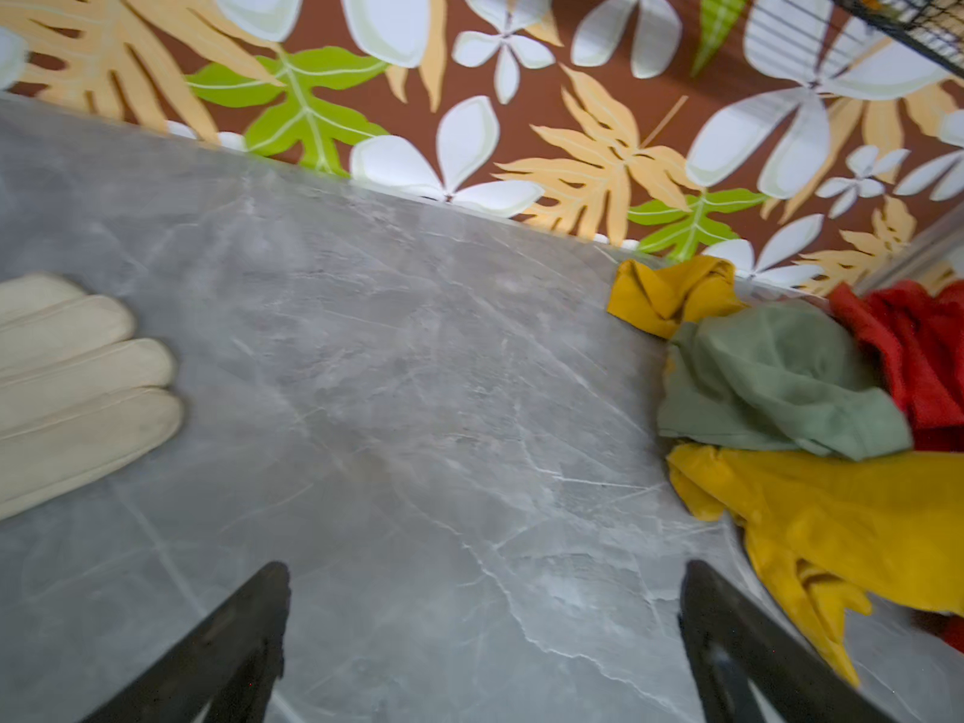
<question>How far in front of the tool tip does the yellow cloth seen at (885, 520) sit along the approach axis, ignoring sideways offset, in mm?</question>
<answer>Roughly 85 millimetres</answer>
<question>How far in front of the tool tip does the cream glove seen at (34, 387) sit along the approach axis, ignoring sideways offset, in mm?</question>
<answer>Roughly 134 millimetres</answer>
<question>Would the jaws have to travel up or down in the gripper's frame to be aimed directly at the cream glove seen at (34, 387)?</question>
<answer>Down</answer>
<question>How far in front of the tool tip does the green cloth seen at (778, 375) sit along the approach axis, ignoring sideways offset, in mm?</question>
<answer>Roughly 176 millimetres</answer>
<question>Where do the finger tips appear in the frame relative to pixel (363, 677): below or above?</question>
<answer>Above</answer>
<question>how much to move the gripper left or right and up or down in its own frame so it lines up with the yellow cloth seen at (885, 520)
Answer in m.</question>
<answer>0.205 metres to the right, 0.073 metres down</answer>
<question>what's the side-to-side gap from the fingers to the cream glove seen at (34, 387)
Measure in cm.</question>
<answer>24.6 centimetres to the left</answer>
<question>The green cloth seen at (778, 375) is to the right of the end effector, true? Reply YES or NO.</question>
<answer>YES</answer>
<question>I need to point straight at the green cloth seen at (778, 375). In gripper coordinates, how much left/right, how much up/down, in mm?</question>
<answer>201 millimetres to the right, 45 millimetres down</answer>
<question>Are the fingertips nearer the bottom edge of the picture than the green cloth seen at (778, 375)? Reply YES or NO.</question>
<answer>YES</answer>
